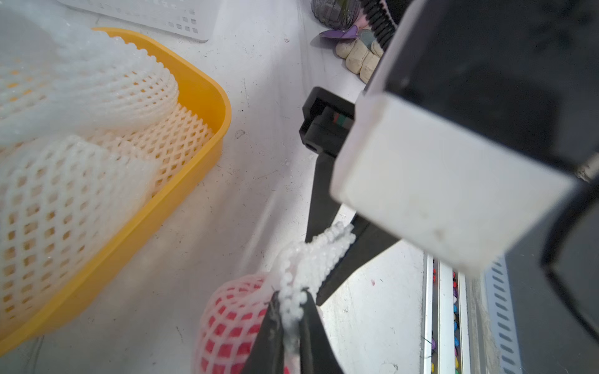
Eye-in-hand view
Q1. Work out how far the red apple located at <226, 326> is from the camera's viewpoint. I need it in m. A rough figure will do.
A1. About 0.11 metres.

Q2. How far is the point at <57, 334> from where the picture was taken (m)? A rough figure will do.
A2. It's about 0.16 metres away.

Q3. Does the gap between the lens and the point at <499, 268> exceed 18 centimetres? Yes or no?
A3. Yes.

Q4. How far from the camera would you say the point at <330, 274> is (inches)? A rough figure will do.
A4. Looks like 5 inches.

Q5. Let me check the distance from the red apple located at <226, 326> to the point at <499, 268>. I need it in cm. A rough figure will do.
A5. Straight line: 38 centimetres.

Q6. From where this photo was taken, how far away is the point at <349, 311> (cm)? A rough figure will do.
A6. 22 centimetres, roughly.

